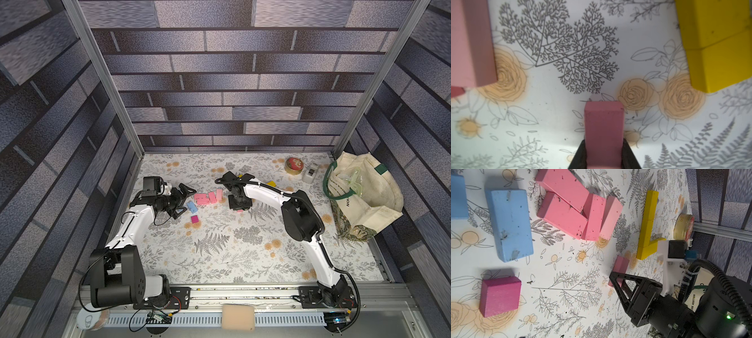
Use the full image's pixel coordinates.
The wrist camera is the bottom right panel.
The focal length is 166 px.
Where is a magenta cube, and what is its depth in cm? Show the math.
Pixel: (500, 296)
Edge pixels: (498, 278), (502, 313)
Size in the image = sqrt((502 - 498)^2 + (313 - 278)^2) = 35 px
True size: about 3.2 cm
Depth = focal length * true size / size in the image = 166 * 3.2 / 35 = 15.2 cm
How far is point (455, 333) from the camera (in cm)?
14.8
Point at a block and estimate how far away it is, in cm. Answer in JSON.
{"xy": [621, 263], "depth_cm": 33.3}
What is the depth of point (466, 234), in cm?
13.6
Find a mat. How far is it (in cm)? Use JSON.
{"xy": [563, 312], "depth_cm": 25.2}
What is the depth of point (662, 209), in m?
0.46
